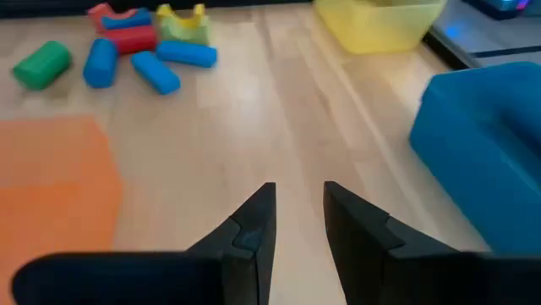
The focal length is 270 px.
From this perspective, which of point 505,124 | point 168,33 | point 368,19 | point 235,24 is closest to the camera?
point 505,124

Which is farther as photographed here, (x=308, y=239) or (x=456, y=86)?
(x=456, y=86)

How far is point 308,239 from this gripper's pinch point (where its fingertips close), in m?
0.120

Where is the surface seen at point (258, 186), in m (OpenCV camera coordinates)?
(-0.011, 0.031, 0.244)

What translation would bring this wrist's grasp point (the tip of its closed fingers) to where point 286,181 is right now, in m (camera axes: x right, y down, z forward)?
(0.005, 0.009, 0.139)

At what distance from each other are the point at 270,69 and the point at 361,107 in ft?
0.409

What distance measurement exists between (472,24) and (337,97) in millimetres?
2708

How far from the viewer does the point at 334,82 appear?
1.121ft

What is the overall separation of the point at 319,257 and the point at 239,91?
0.669 ft

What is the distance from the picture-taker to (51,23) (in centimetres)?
42.1

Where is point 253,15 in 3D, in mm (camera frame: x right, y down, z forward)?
(-28, -223, 449)

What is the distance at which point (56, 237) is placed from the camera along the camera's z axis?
209mm

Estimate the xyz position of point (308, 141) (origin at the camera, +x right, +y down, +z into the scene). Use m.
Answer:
(0.039, -0.010, 0.278)

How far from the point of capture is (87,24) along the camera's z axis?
42.1 centimetres

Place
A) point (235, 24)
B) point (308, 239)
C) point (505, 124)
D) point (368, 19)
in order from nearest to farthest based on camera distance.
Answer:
point (308, 239)
point (505, 124)
point (368, 19)
point (235, 24)

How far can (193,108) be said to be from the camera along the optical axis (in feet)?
1.002

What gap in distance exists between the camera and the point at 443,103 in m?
0.226

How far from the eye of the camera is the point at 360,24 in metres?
0.345

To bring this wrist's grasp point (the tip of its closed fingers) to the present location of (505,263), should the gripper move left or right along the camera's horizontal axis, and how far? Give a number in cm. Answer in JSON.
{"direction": "right", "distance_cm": 1.9}

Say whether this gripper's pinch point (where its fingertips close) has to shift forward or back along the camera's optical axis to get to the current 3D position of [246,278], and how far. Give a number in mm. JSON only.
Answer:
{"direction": "back", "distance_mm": 58}

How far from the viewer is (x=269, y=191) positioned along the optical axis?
9.5cm

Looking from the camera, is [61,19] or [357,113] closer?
[357,113]

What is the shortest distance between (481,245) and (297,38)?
333 mm

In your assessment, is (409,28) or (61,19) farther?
(61,19)

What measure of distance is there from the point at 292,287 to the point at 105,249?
14.2 centimetres

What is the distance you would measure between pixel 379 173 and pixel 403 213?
0.137 ft

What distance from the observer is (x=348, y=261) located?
0.260 feet
